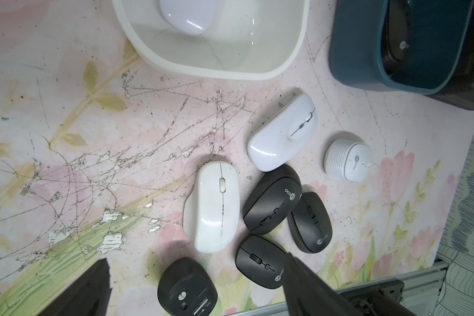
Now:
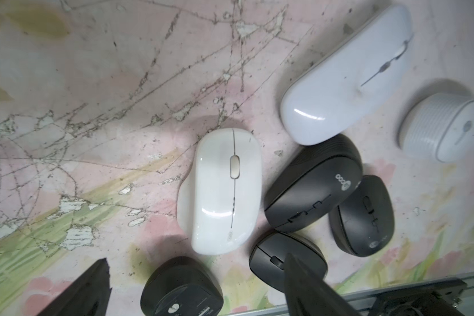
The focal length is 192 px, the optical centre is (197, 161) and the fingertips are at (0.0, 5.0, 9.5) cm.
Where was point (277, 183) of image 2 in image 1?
[250, 198]
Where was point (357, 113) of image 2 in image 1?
[292, 151]
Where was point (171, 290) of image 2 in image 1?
[180, 279]
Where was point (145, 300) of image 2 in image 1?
[160, 291]
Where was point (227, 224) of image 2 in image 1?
[219, 224]
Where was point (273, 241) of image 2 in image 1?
[251, 242]
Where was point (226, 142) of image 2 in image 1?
[216, 169]
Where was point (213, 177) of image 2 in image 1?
[209, 191]
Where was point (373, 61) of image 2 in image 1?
[295, 122]
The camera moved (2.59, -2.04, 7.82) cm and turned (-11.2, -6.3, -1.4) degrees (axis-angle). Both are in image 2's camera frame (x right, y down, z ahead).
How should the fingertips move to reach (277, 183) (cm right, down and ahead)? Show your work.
Same point in image 1: (250, 198)
Lens distortion: small, but non-square pixels can throw off triangulation
Depth ≈ 17.5 cm
Right of the camera ≈ 7.3 cm
Down from the camera ≈ 1.8 cm
Offset = (right, down, depth) - fingertips = (7.3, 1.8, 17.5) - (0.0, 5.0, 9.5) = (7.3, -3.2, 8.0) cm
Between the fingers? no
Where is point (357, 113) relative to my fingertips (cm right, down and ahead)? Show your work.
Same point in image 1: (292, 151)
Lens distortion: small
With the camera's turn undone = (292, 151) rotated by (11.2, 6.3, 1.4) degrees = (324, 113)
Shift in x = 324 - 357 = -33 px
Pixels from centre = 324 - 197 = 127 px
Depth = (focal length × move right - pixels from centre × move ahead) / shift = (192 × 2.59 - 127 × 7.82) / (-33) = (497.28 - 993.14) / (-33) = -495.86 / (-33) = 15.0 cm
Right of the camera ≈ 12.6 cm
Down from the camera ≈ -3.5 cm
Offset = (right, down, depth) - fingertips = (12.6, -3.5, 15.0) - (0.0, 5.0, 9.5) = (12.6, -8.5, 5.5) cm
Between the fingers? no
